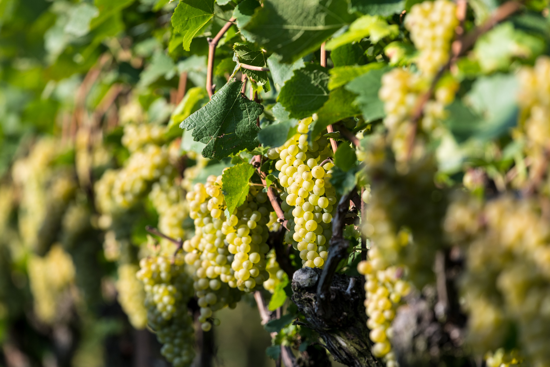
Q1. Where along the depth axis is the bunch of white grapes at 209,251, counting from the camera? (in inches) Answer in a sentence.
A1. The camera is separated from the bunch of white grapes at 209,251 by 32.2 inches.

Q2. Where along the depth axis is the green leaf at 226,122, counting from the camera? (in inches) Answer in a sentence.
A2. The camera is separated from the green leaf at 226,122 by 30.3 inches.

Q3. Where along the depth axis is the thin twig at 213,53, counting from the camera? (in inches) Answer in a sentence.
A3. The camera is separated from the thin twig at 213,53 by 32.2 inches.

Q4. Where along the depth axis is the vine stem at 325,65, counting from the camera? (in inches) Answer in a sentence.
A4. The camera is separated from the vine stem at 325,65 by 27.9 inches.

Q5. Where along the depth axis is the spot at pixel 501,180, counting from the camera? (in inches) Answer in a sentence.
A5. The camera is separated from the spot at pixel 501,180 by 22.2 inches.

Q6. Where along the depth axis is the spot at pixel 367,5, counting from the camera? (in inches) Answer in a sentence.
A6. The camera is separated from the spot at pixel 367,5 by 24.1 inches.

